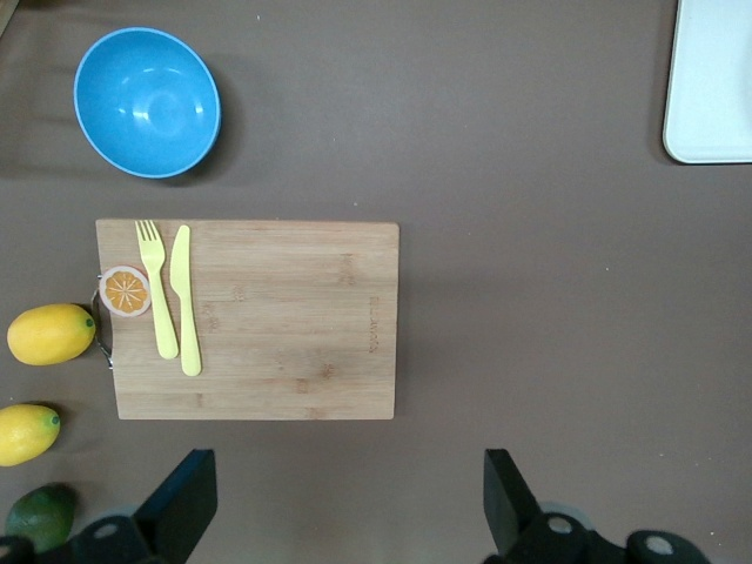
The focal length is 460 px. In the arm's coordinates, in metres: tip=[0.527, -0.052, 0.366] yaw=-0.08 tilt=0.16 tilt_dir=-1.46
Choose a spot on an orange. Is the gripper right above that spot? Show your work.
Orange: at (123, 284)
Spot straight below the gripper: (360, 263)
Offset right in the picture ≈ -0.259 m
Offset up in the picture ≈ -0.013 m
Picture right, in the arm's axes = (cos(yaw), sin(yaw)) = (cos(-0.08), sin(-0.08)) = (0.997, -0.080)
Picture up, in the arm's axes = (-sin(yaw), cos(yaw)) = (0.080, 0.997)
Move = offset right × picture right + offset up × picture up = -0.259 × (0.997, -0.080) + (-0.013) × (0.080, 0.997) = (-0.259, 0.008) m
New position = tip + move = (0.527, -0.052) + (-0.259, 0.008) = (0.268, -0.044) m
Distance to move = √((-0.259)² + 0.008²) = 0.259 m
Lined up (within 0.02 m)? 0.259 ≥ 0.02, so no
